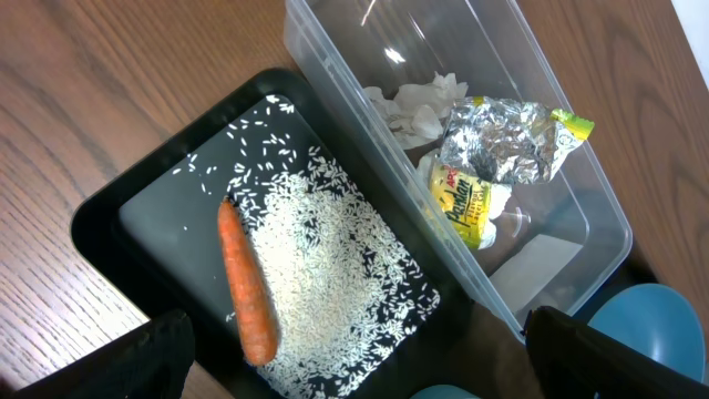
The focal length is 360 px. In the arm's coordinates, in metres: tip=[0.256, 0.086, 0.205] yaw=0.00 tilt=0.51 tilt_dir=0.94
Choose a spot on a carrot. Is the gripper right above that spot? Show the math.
Carrot: at (247, 287)
Where the gripper would land: (273, 228)
Offset right in the image ≈ -0.022 m
Offset up in the image ≈ -0.042 m
Image right, in the arm's axes = (cos(yaw), sin(yaw)) = (cos(0.00), sin(0.00)) = (1.000, 0.000)
Image up, in the arm's axes = (-sin(yaw), cos(yaw)) = (0.000, 1.000)
Move = offset right · image right + offset up · image up = -0.022 · (1.000, 0.000) + (-0.042) · (0.000, 1.000) = (-0.022, -0.042) m
Goal = tip + move = (0.256, 0.086) + (-0.022, -0.042) = (0.234, 0.044) m
Length of the move = √((-0.022)² + (-0.042)²) = 0.047 m
Lined up (within 0.02 m)? 0.047 ≥ 0.02, so no
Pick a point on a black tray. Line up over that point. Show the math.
Black tray: at (151, 283)
Where the gripper would land: (273, 228)
Offset right in the image ≈ -0.091 m
Offset up in the image ≈ -0.040 m
Image right, in the arm's axes = (cos(yaw), sin(yaw)) = (cos(0.00), sin(0.00)) = (1.000, 0.000)
Image up, in the arm's axes = (-sin(yaw), cos(yaw)) = (0.000, 1.000)
Move = offset right · image right + offset up · image up = -0.091 · (1.000, 0.000) + (-0.040) · (0.000, 1.000) = (-0.091, -0.040) m
Goal = tip + move = (0.256, 0.086) + (-0.091, -0.040) = (0.165, 0.046) m
Length of the move = √((-0.091)² + (-0.040)²) = 0.099 m
Lined up before the move (within 0.02 m)? 0.099 ≥ 0.02, so no
